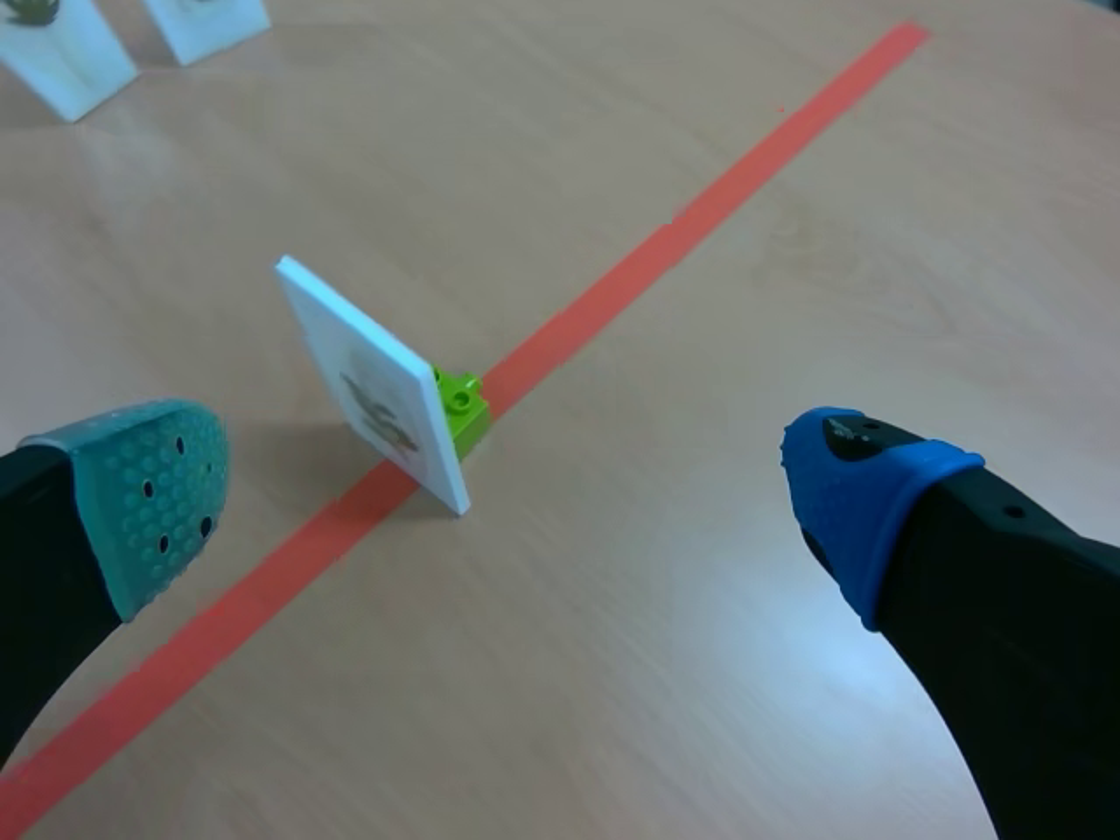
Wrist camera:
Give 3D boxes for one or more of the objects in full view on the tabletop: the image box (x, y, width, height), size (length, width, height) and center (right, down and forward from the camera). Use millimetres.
white square card: [276, 257, 193, 257]; [66, 15, 96]; [-60, -3, 240] mm

